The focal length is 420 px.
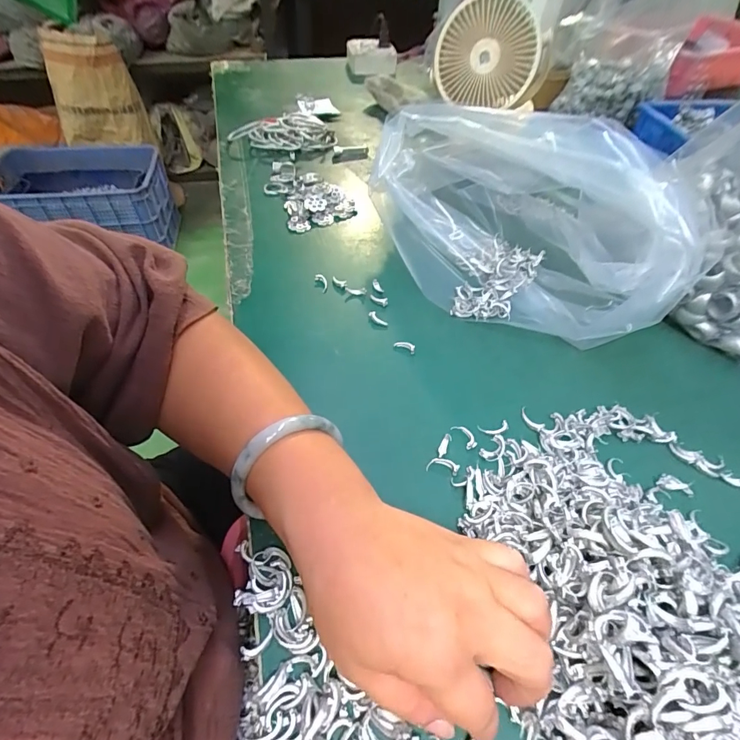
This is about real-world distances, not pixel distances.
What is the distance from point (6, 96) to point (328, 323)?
5.924 ft

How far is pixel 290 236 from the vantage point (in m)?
0.473

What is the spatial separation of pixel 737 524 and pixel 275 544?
1.034 ft

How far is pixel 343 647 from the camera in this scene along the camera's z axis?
0.585 feet

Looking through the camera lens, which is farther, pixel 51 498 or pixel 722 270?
pixel 722 270

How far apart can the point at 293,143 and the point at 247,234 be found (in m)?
0.207

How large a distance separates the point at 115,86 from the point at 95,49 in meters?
0.106

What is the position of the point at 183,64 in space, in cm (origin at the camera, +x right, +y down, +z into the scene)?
(-62.8, -103.0, 140.9)

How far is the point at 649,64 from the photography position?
62.2cm

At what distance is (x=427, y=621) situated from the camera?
17.2cm

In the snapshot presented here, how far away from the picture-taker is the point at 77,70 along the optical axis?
120.3 centimetres

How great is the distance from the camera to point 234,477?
0.723 feet

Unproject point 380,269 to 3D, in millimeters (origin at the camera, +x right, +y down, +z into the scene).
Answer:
(11, -107, 443)

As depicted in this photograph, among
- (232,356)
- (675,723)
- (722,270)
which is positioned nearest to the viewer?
(675,723)

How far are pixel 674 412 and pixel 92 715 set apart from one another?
1.394 ft

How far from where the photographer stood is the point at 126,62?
4.275 ft

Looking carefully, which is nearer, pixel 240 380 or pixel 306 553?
pixel 306 553

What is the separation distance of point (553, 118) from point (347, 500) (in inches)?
13.38

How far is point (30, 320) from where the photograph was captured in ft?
0.623

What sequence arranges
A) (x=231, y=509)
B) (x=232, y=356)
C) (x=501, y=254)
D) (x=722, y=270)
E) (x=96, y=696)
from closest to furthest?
(x=96, y=696)
(x=232, y=356)
(x=722, y=270)
(x=501, y=254)
(x=231, y=509)

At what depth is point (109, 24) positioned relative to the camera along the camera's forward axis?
1.291m

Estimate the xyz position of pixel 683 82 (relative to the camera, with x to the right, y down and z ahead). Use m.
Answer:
(0.563, -0.517, 0.750)

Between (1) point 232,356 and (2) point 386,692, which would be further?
(1) point 232,356
